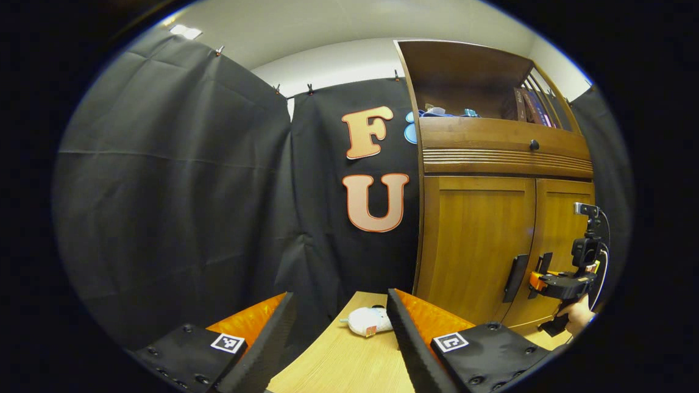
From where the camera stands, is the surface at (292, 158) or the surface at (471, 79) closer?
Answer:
The surface at (471, 79)
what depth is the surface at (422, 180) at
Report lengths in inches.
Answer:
16.7 in
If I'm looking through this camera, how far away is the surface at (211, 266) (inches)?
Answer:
20.6 in
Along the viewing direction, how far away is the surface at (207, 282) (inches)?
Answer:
19.1 in
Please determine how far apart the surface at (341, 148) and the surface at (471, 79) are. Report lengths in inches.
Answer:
32.4 in
